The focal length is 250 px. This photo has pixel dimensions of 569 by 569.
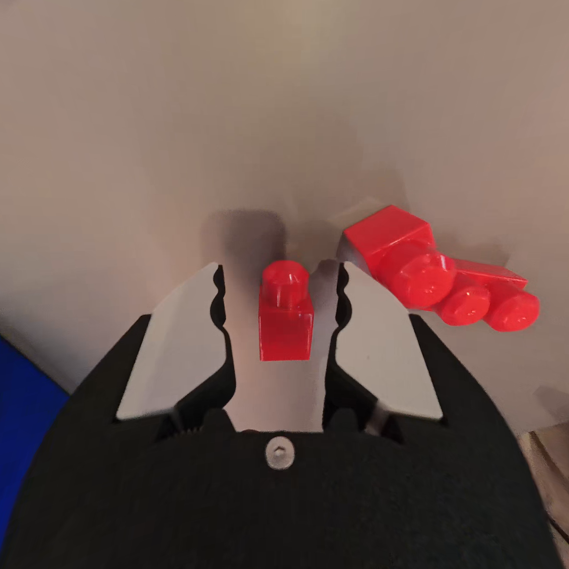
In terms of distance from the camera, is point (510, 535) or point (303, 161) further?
point (303, 161)

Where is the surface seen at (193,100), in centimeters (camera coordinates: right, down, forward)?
(-4.2, -8.5, 11.2)

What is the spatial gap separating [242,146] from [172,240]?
6.6 centimetres

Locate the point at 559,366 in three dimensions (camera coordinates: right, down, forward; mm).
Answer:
(246, 73, 221)

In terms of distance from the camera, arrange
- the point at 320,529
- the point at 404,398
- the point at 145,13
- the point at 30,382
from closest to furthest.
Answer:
1. the point at 320,529
2. the point at 404,398
3. the point at 145,13
4. the point at 30,382

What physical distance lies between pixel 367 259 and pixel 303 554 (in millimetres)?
104

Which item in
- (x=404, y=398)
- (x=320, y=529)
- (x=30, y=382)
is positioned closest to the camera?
(x=320, y=529)

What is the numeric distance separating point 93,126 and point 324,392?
238mm

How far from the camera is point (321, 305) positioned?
0.17 metres

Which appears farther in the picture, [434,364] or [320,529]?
[434,364]

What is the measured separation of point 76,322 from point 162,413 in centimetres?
15.6

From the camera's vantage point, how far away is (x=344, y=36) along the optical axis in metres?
0.10

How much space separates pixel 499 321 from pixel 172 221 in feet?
0.64

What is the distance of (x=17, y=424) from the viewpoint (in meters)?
0.16

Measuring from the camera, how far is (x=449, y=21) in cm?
10.3

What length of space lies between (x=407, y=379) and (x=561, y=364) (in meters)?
0.27

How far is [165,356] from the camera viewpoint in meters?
0.07

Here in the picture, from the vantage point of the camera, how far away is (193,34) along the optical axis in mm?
101

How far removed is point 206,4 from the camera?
0.10 m

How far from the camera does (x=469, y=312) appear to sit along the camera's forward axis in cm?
13.3

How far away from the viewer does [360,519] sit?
41mm

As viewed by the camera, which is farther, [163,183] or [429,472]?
[163,183]

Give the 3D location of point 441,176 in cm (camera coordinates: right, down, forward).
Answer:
(8.7, -6.0, 13.4)
